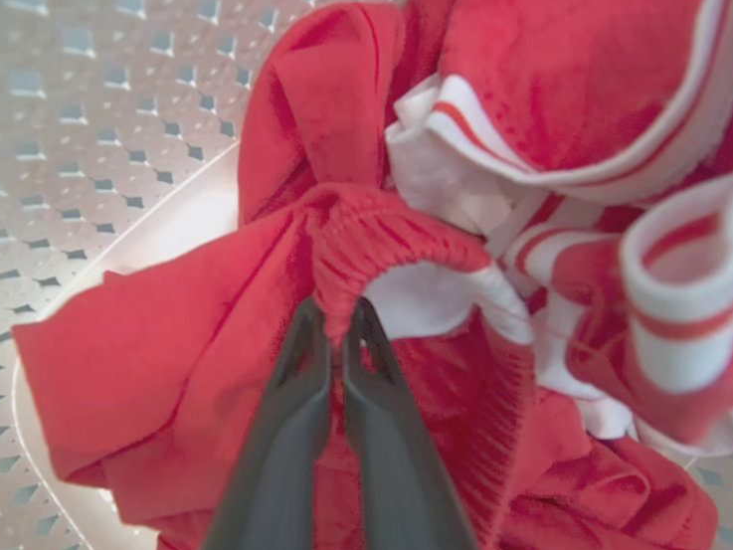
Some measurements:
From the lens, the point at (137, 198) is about 14 cm away.
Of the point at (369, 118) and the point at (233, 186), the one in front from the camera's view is the point at (369, 118).
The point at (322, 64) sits 12 cm from the camera.
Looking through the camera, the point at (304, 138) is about 13 cm away.
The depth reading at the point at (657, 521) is 13 cm.
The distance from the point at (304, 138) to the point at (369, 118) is 2 cm.
